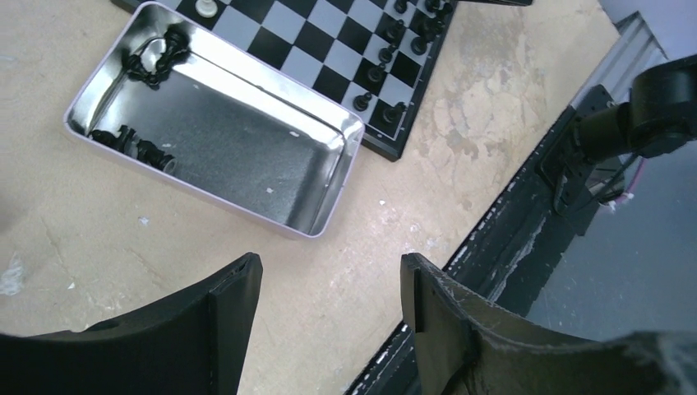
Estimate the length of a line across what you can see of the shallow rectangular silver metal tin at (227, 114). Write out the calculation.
Actual size ≈ 12.1 cm
Edges: (184, 190), (258, 60)
Size in pixels = √((258 - 184)² + (190 - 60)²) = 150 px
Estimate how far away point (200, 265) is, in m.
0.286
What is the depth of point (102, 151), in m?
0.240
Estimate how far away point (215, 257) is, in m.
0.291
